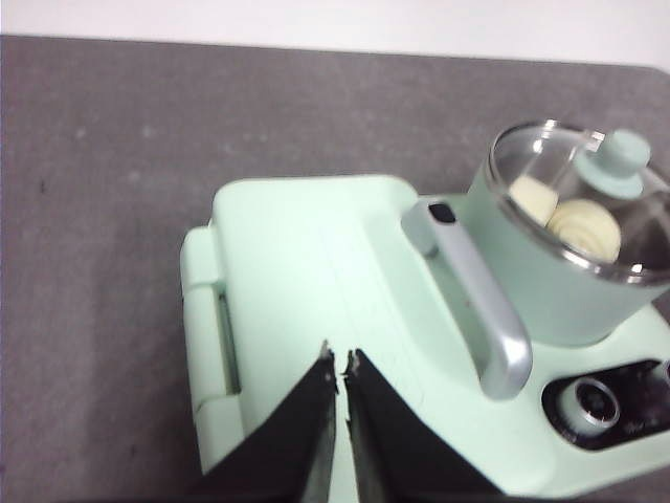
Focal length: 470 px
Q: How far would I have to move to get from the ridged bun located at (586, 230) to the surface at (407, 208) in a straight line?
A: 13.1 centimeters
Q: checking depth order, the smooth bun located at (533, 198) or the surface at (198, 224) nearer the camera?
A: the smooth bun located at (533, 198)
Q: Please report the distance between the lens and the surface at (324, 339).
A: 28.0 centimeters
Q: Which is further off, the surface at (408, 105) or the ridged bun located at (586, 230)?
A: the surface at (408, 105)
Q: hey which is further back, the surface at (407, 208) or the surface at (205, 485)
A: the surface at (407, 208)
Q: Depth estimate for the surface at (45, 241), please.
A: 38.9 centimeters
Q: Where along the depth axis is the surface at (430, 394), counting from the camera?
A: 27.0 centimeters
Q: In the actual world, the smooth bun located at (533, 198) is how far from the surface at (430, 394)?
A: 17.6 centimeters
